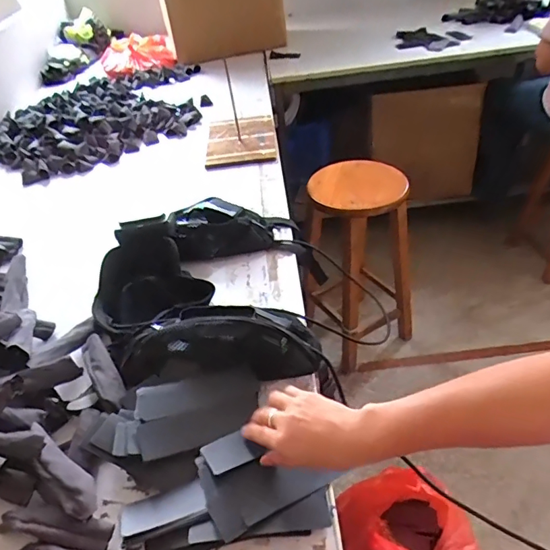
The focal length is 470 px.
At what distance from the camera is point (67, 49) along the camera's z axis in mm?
1942

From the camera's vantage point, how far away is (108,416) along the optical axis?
0.581 metres

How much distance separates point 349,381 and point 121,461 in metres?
1.128

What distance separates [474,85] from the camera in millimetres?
1708

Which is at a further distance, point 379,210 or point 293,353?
point 379,210

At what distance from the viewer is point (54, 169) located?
47.74 inches

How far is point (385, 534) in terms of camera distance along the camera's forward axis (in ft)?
3.185

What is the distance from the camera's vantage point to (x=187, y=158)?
123.8 centimetres

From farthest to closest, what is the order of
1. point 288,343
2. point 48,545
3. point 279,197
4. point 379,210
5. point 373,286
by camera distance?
point 373,286, point 379,210, point 279,197, point 288,343, point 48,545

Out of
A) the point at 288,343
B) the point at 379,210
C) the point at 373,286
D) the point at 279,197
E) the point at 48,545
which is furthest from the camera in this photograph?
the point at 373,286

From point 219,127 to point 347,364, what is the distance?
2.927 feet

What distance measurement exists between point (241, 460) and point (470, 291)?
59.88 inches

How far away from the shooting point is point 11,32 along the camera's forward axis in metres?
1.674

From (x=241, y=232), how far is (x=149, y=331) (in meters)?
0.290

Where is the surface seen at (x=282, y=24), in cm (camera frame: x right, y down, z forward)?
(2.7, -94.0, 176.5)

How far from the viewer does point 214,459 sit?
536 mm

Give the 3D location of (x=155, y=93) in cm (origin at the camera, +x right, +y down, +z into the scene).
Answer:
(-41.9, -63.6, 164.6)

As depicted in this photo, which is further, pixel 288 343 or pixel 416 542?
pixel 416 542

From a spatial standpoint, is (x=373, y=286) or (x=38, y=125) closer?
(x=38, y=125)

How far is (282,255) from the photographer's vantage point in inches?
34.48

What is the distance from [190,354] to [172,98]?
1.252m

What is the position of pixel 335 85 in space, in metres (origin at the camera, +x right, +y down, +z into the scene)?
(0.222, -0.696, 1.731)

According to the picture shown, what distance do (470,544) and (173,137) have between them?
1.223 m
